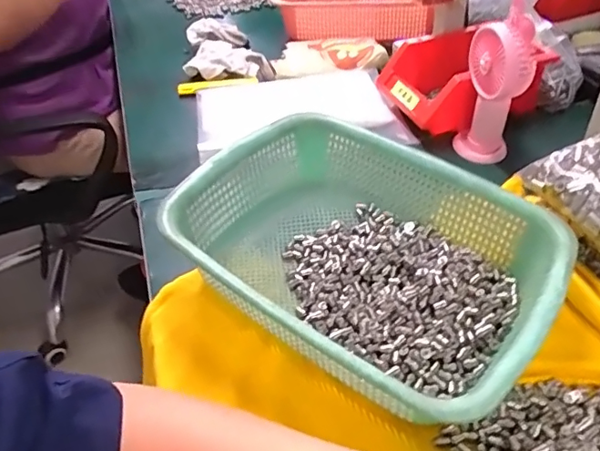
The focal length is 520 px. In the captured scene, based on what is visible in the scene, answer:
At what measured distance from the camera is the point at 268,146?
1.646 feet

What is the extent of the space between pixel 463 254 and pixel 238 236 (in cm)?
20.7

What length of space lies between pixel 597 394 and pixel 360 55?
1.832 ft

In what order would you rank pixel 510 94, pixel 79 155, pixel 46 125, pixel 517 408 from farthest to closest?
pixel 79 155, pixel 46 125, pixel 510 94, pixel 517 408

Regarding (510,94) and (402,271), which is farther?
(510,94)

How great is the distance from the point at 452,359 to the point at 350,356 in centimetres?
10.2

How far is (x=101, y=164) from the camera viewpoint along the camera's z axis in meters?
1.155

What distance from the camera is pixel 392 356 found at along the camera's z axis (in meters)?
0.387

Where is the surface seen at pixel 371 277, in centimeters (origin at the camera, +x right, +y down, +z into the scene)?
(6.1, 4.4, 44.6)

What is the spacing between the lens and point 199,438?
276mm

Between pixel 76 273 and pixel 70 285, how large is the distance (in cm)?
4.0

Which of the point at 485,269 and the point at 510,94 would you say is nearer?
the point at 485,269

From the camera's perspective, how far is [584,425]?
0.352m

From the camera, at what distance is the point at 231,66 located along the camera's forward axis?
0.773 meters

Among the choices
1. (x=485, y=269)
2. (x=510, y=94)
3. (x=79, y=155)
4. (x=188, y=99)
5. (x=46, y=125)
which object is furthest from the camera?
(x=79, y=155)

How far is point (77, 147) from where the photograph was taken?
3.576 feet

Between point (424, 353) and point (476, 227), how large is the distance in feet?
0.458

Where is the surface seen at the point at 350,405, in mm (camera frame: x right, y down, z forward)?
(37, 132, 386)

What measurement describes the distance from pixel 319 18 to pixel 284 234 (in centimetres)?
47.0

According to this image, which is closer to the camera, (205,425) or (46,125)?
(205,425)

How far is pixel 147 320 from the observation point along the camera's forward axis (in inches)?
17.56

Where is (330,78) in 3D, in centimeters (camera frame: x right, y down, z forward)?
(4.6, -21.6, 76.3)

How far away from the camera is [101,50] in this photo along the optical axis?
1146 mm
